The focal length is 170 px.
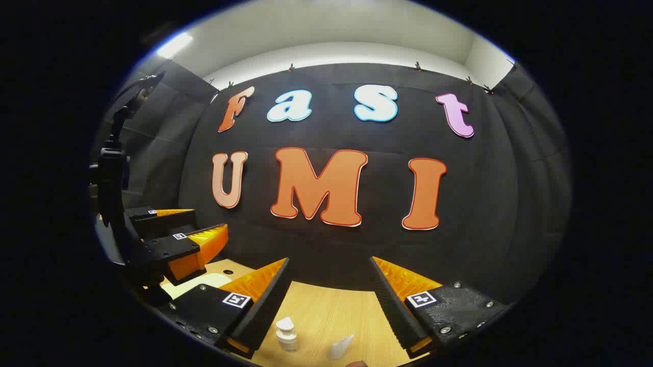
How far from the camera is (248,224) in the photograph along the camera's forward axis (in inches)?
24.29

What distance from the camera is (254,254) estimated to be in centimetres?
63.4

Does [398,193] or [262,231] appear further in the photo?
[262,231]

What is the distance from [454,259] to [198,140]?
1.369m

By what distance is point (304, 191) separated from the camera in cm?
54.2

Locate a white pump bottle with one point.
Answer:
[286, 334]

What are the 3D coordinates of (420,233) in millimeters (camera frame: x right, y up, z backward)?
(315, -125, -483)

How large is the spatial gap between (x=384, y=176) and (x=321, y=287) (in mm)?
584

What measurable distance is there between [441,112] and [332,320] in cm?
90.9

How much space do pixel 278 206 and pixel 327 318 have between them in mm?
479

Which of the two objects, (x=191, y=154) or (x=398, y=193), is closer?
(x=398, y=193)

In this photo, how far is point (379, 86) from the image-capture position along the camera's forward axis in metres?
0.470

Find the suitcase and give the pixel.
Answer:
[204, 282]

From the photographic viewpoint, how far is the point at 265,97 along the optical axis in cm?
57.9

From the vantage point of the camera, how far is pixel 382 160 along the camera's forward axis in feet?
1.597

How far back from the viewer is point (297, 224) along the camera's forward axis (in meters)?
0.563

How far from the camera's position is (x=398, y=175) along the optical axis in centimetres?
48.1

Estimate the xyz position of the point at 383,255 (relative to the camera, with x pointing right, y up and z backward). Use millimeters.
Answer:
(199, -211, -515)

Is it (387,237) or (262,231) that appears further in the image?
(262,231)

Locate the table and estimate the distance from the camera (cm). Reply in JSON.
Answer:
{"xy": [326, 311], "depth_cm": 46.9}

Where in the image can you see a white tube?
(340, 347)
